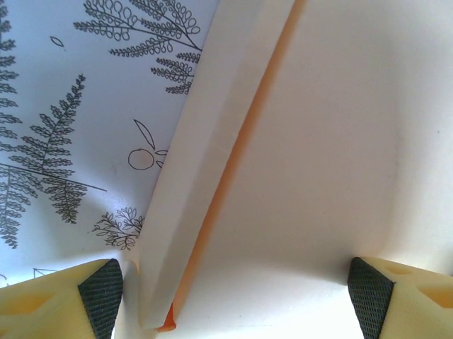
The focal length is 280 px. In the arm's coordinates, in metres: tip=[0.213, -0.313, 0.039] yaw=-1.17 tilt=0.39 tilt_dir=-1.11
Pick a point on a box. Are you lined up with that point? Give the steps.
Box: pixel (340, 155)
Where the gripper would land: (229, 262)
Gap right in the image: about 0.044 m
Gap up in the image: about 0.034 m
Image right, in the arm's axes = (cos(yaw), sin(yaw)) = (cos(-1.17), sin(-1.17)) = (0.390, -0.921)
Image up, in the arm's axes = (-sin(yaw), cos(yaw)) = (0.921, 0.390)
Move = gap right * image right + gap up * image up = 0.044 * (0.390, -0.921) + 0.034 * (0.921, 0.390) = (0.048, -0.027) m
New position = tip + move = (0.213, -0.313) + (0.048, -0.027) = (0.261, -0.340) m
Length of the move = sqrt(0.048^2 + (-0.027)^2) = 0.055 m
Lined up (within 0.02 m)? 0.055 >= 0.02, so no
